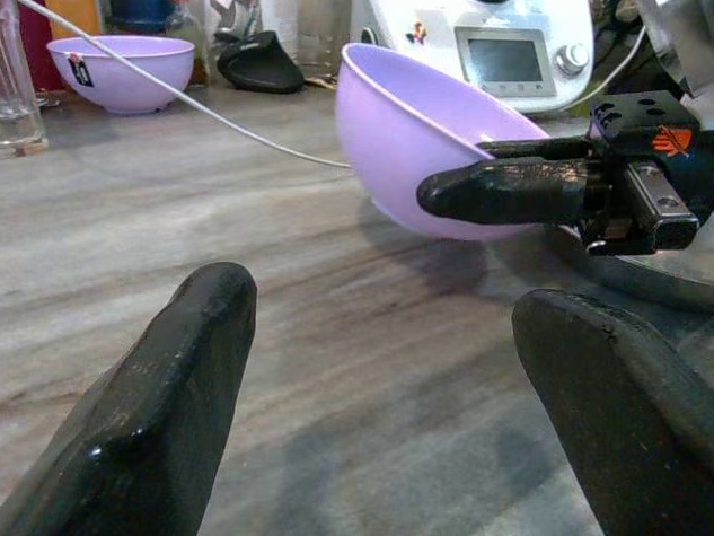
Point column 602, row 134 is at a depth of nineteen centimetres.
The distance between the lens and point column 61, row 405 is seventeen centimetres.
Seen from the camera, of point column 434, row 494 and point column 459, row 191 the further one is point column 459, row 191.
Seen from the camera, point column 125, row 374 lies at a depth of six centimetres.
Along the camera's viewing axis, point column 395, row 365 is nineteen centimetres out.
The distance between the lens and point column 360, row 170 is twenty-three centimetres.
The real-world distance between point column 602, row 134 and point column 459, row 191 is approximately seven centimetres.
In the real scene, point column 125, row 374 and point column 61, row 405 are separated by fourteen centimetres, point to point.
